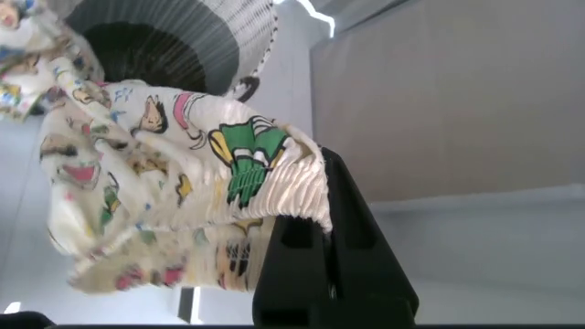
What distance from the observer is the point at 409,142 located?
1044 mm

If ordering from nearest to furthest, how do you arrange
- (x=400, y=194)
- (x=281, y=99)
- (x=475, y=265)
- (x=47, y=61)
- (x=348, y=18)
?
(x=47, y=61) → (x=475, y=265) → (x=400, y=194) → (x=281, y=99) → (x=348, y=18)

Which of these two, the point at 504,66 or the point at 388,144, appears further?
the point at 388,144

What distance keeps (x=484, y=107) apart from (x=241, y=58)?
742 millimetres

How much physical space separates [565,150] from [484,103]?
0.236 meters

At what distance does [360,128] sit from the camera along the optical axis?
1185 mm

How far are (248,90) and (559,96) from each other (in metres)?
0.846

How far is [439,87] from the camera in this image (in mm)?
993

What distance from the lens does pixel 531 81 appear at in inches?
32.63

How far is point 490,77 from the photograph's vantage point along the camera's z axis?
0.895 m

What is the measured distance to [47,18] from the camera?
0.333 metres

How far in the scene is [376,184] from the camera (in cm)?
111.3

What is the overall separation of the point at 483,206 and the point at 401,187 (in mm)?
251

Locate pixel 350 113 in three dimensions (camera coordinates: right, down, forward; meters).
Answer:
(0.252, -0.211, 1.228)

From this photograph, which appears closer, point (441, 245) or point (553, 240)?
point (553, 240)

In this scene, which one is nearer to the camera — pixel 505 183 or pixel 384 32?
pixel 505 183

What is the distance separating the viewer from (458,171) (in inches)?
36.50

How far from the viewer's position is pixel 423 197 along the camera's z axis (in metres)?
0.999

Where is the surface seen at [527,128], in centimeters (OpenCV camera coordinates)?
(67.3, -10.2, 82.3)

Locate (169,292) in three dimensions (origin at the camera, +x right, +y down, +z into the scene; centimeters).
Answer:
(-34.9, 37.3, 84.9)

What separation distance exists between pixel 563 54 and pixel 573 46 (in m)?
0.027

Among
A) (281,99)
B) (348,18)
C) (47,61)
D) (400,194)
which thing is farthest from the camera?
(348,18)

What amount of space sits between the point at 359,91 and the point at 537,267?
816 millimetres
